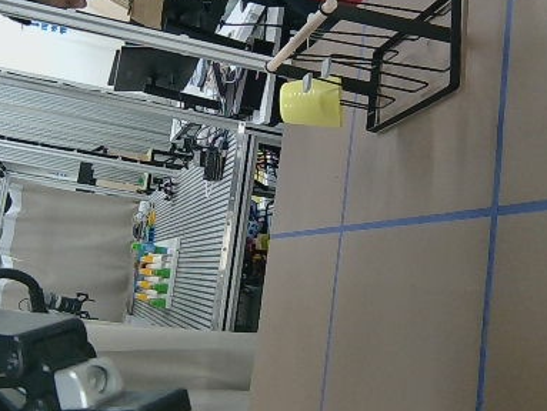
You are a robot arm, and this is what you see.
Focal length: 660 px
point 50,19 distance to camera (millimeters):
1403
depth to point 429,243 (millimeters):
806
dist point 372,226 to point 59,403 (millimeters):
744
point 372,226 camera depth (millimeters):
966
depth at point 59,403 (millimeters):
259
